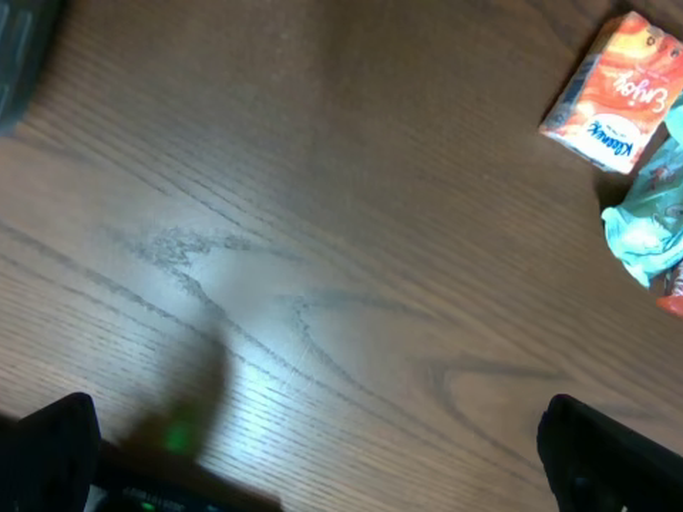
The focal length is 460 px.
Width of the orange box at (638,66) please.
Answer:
5.4 cm
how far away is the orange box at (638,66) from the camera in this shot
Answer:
25.2 cm
